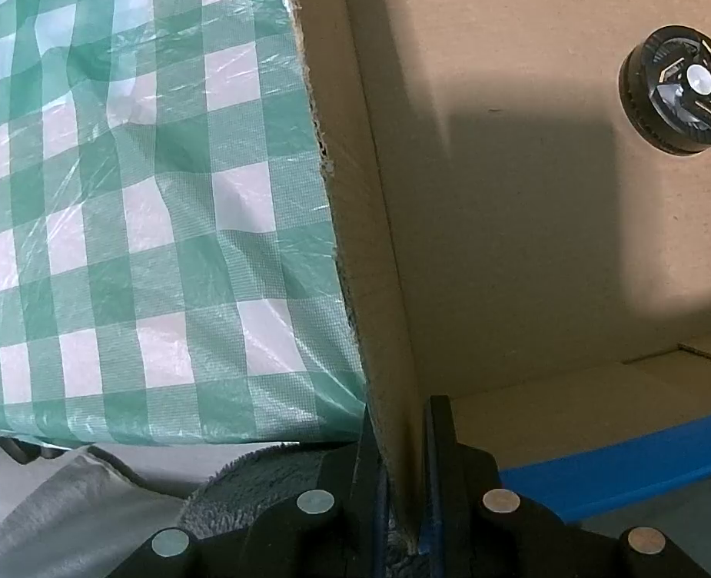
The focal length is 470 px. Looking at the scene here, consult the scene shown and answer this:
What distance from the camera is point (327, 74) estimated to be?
4.39 inches

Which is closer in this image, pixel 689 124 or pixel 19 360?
pixel 689 124

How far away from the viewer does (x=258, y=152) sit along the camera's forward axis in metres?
0.219

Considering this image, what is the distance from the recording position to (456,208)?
0.200 metres

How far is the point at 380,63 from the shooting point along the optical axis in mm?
201

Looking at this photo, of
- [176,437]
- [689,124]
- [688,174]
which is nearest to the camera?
[689,124]

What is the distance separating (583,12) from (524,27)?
0.034 meters

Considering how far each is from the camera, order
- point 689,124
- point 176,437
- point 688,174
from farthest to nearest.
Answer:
point 176,437, point 688,174, point 689,124

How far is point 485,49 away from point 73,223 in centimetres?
23.7

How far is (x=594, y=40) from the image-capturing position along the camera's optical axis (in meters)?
0.186

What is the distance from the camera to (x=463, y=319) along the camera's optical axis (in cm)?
20.1

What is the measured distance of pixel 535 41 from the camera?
0.191 metres

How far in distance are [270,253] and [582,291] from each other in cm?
14.4

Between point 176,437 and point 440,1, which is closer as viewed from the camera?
point 440,1

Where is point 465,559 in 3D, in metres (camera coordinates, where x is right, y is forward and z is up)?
(0.017, 0.066, -0.044)

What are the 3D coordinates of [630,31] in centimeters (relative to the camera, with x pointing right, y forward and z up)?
(13.5, 18.3, 13.1)

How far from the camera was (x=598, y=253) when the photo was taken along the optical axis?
193 mm

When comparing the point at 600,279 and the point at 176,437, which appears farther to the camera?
the point at 176,437

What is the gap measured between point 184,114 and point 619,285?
231 mm

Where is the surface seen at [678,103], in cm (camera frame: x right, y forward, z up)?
(13.5, 15.5, 8.0)

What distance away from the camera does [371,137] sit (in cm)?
19.5

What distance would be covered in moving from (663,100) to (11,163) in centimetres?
36.1

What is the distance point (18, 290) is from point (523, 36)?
1.041ft
